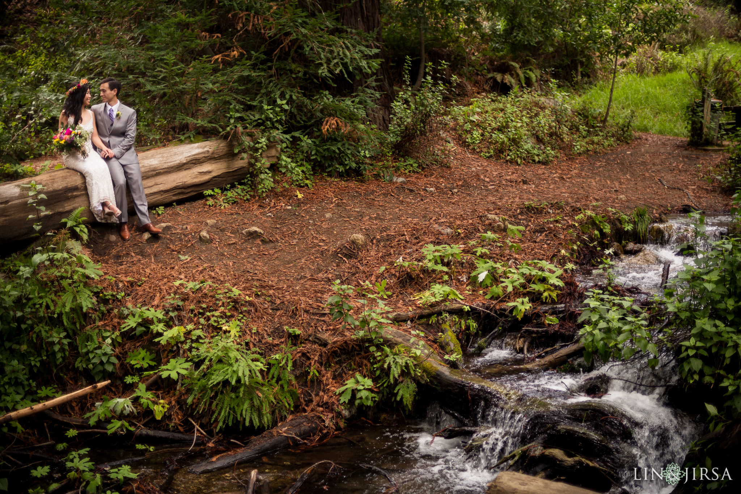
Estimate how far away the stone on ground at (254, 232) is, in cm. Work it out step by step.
Opposite edges: (242, 232), (264, 232)
Actual span ≈ 29.9 cm
Span in the image = 264 - 242 = 22 px
Focal length ≈ 460 px
Depth = focal length · actual span / span in the image = 460 · 29.9 / 22 = 625.2 cm
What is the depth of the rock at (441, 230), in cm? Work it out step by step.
Opposite edges: (430, 226), (454, 232)
Actual span ≈ 33.9 cm
Span in the image = √((454 - 430)² + (232 - 226)²) = 25 px
Depth = focal length · actual span / span in the image = 460 · 33.9 / 25 = 623.8 cm
